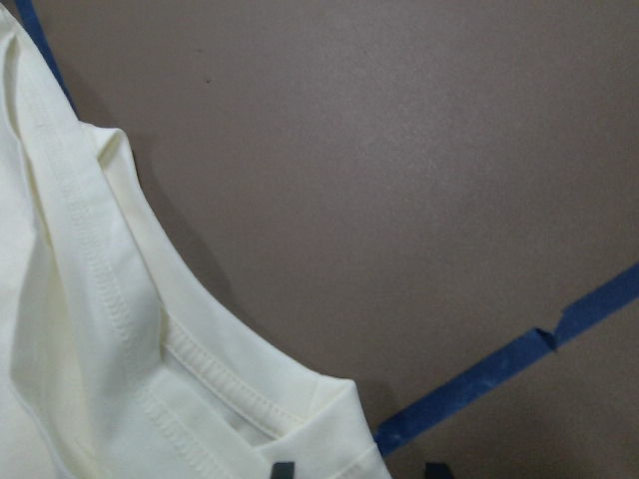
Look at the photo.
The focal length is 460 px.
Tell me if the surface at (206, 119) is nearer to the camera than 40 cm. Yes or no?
yes
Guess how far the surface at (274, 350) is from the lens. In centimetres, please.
It's roughly 18.3 cm from the lens.
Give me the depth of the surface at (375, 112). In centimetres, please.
That's 21.2 cm.
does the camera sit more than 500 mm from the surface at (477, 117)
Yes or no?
no
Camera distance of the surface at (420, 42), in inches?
I'd estimate 8.6 in.
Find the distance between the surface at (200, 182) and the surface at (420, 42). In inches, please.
roughly 4.9 in
